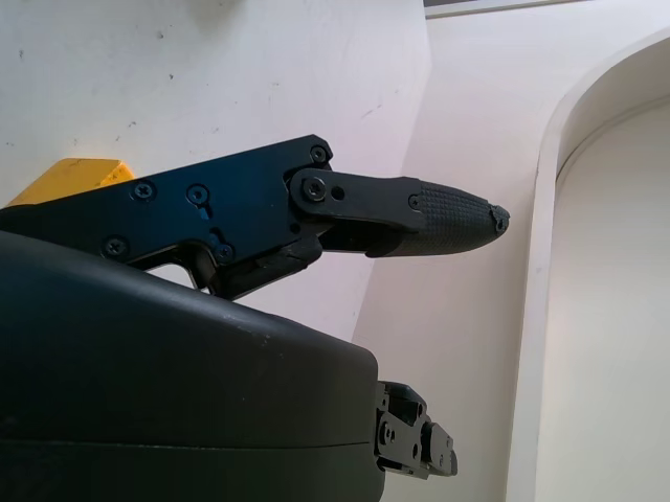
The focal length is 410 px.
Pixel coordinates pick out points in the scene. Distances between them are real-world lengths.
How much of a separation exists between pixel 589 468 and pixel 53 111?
805 millimetres

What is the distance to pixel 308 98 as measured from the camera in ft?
1.397

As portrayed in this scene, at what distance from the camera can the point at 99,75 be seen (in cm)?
22.8

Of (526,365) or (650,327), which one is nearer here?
(526,365)

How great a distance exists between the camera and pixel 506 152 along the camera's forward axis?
0.980m

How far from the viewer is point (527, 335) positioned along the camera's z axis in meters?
0.609

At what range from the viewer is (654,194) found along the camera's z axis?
802 mm

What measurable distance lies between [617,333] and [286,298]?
2.015 feet

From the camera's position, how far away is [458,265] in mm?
884

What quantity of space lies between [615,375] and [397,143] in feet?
1.760

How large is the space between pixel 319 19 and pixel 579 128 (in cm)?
66.8

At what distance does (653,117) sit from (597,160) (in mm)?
150

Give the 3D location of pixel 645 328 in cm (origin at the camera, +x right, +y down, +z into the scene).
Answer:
(52.0, 13.3, 70.2)

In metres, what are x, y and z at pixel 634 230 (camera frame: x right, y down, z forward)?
(0.561, -0.041, 0.784)

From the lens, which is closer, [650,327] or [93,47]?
[93,47]

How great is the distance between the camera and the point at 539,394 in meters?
0.569

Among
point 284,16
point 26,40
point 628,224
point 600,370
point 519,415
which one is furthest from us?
point 628,224

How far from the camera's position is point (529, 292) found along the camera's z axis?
63.8 centimetres

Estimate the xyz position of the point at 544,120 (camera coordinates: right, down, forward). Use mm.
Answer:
(483, -316, 982)

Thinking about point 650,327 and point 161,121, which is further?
point 650,327

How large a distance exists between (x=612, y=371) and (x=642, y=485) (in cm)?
16.8

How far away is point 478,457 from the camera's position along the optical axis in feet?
2.310

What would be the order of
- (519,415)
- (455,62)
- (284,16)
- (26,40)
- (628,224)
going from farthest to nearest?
1. (455,62)
2. (628,224)
3. (519,415)
4. (284,16)
5. (26,40)
